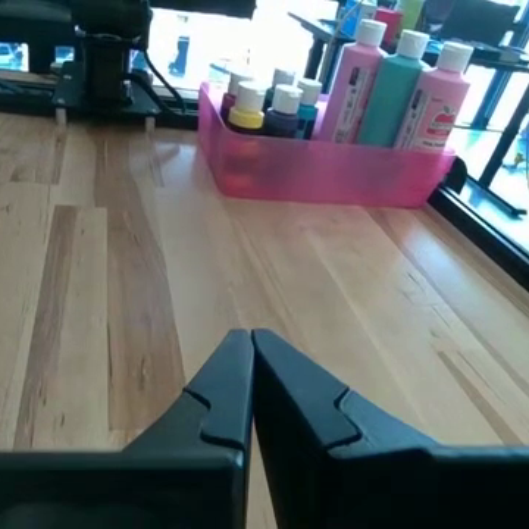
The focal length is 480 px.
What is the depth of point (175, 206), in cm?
44.2
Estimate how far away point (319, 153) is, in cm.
45.8
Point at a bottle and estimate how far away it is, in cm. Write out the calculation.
Location: (443, 87)
Edge pixels: (416, 90), (460, 107)
Size in the image = sqrt((460 - 416)^2 + (107 - 90)^2) = 47 px
Physical size: about 4.5 cm
Depth = focal length * physical size / size in the image = 480 * 4.5 / 47 = 46.0 cm
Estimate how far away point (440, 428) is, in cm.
27.3
